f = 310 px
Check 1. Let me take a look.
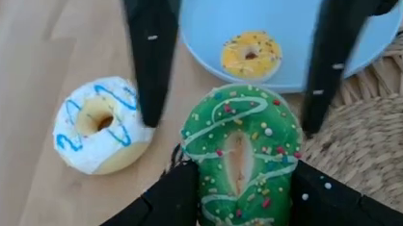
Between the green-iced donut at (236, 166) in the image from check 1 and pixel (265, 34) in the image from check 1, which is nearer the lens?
The green-iced donut at (236, 166) in the image from check 1
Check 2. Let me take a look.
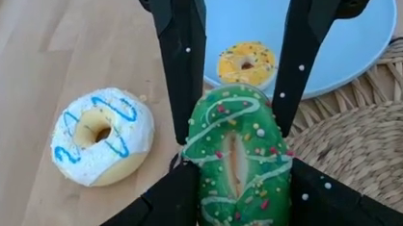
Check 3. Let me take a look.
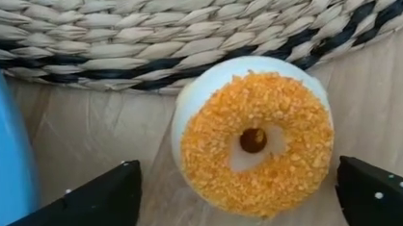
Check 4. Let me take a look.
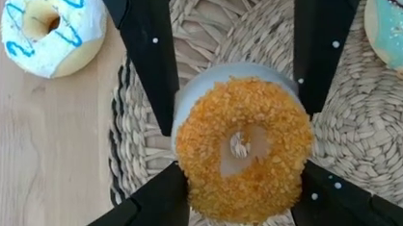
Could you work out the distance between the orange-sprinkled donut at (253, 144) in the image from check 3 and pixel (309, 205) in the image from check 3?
3.8 centimetres
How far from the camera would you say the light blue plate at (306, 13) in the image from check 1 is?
26.8 centimetres
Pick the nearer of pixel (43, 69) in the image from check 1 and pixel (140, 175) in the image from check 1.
Pixel (140, 175) in the image from check 1
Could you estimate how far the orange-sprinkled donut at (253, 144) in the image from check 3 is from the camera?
9.4 centimetres
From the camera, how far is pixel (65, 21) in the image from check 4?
23.1 centimetres
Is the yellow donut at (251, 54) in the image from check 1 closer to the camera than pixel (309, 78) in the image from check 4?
No
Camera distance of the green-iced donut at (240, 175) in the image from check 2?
9.1 centimetres
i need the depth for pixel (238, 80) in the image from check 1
23.5 centimetres
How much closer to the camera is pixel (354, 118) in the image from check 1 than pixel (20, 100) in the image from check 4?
4.3 centimetres
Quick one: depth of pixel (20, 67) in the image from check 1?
33.5 centimetres
